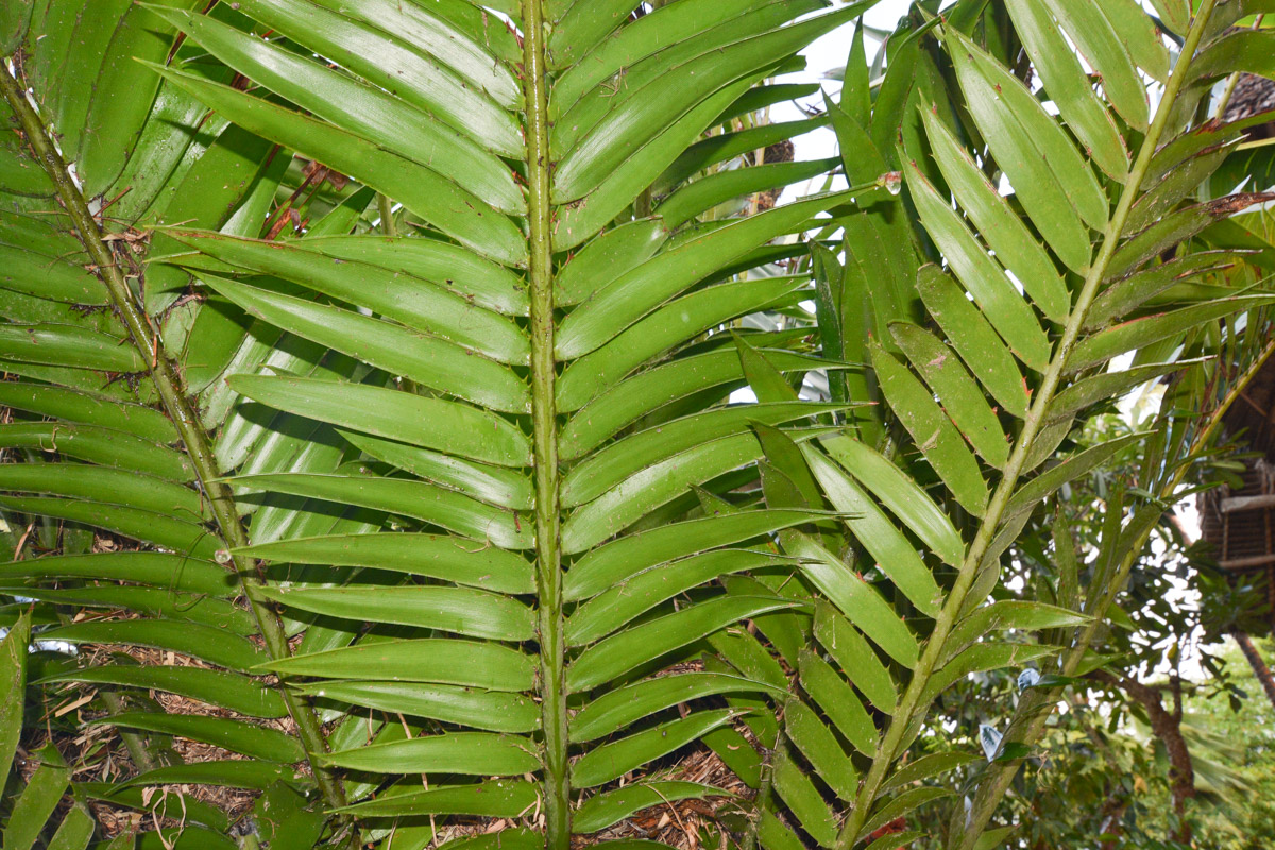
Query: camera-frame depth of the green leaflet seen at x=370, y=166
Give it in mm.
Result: About 416mm.
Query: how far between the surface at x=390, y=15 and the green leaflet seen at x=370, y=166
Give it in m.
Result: About 0.066m.
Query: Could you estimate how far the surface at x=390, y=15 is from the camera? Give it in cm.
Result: About 41.3cm.
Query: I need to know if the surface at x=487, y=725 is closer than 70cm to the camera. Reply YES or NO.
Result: YES.
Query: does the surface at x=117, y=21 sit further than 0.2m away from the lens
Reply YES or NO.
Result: YES.
